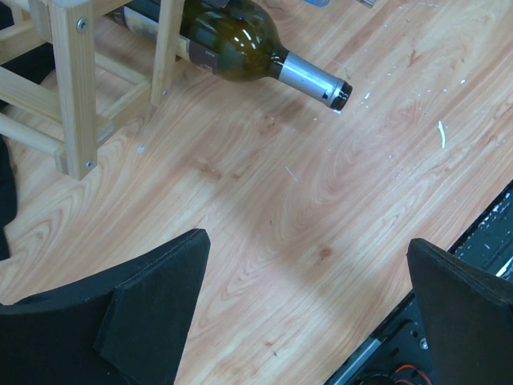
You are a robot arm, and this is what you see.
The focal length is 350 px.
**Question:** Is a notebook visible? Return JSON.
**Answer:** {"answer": false}

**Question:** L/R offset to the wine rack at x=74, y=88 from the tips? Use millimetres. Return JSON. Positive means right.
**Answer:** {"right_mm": -128}

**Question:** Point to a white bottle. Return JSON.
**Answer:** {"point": null}

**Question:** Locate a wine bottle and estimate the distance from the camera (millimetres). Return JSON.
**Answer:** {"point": [235, 44], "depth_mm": 299}

